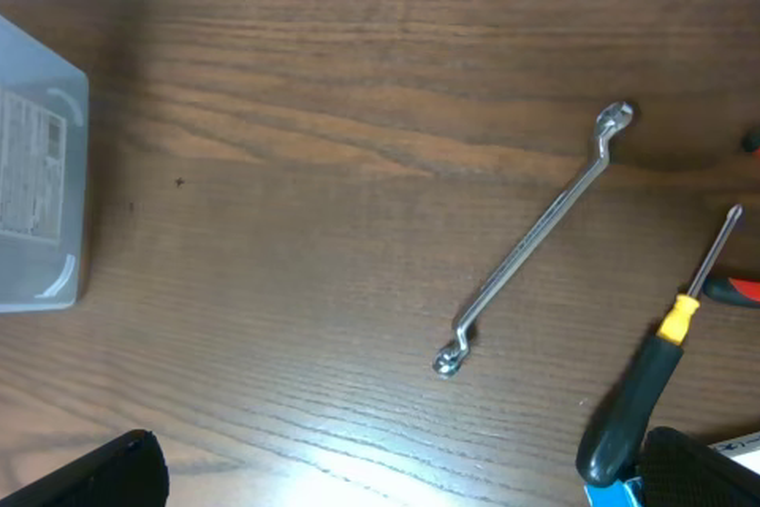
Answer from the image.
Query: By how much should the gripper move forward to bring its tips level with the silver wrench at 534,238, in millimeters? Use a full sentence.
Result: The remaining forward travel before the fingers are even with the silver wrench at 534,238 is 183 mm.
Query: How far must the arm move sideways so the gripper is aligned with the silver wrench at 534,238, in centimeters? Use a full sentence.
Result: Measured sideways from the fingers, the position of the silver wrench at 534,238 is 7.3 cm right.
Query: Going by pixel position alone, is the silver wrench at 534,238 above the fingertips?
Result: Yes.
